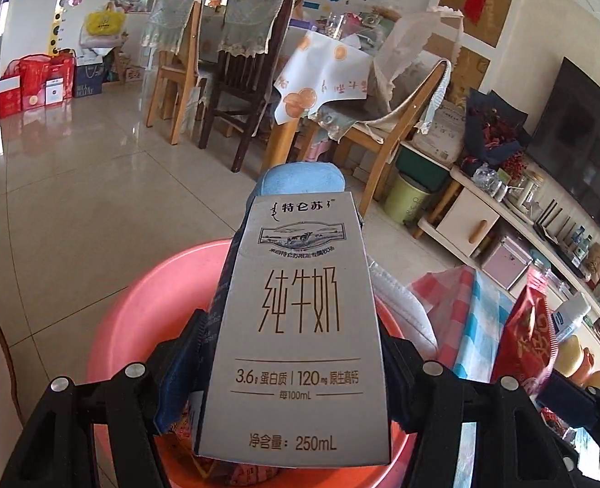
Estimate the distance between the camera and point (458, 240). (in mm) -> Approx. 1312 millimetres
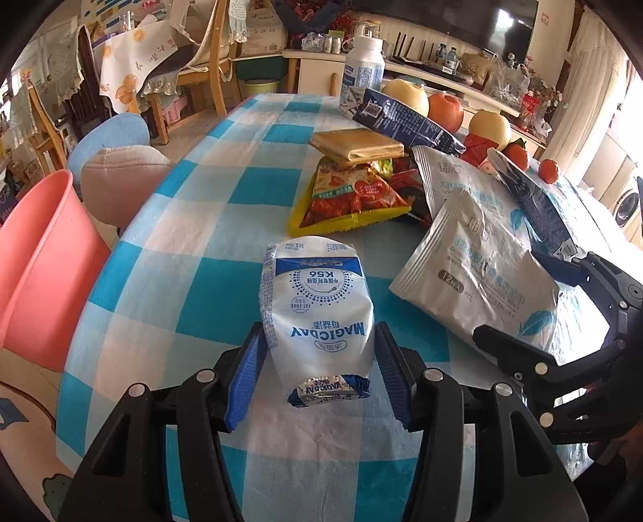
Estimate the distance between the camera and point (373, 268). (in mm) -> Approx. 165 millimetres
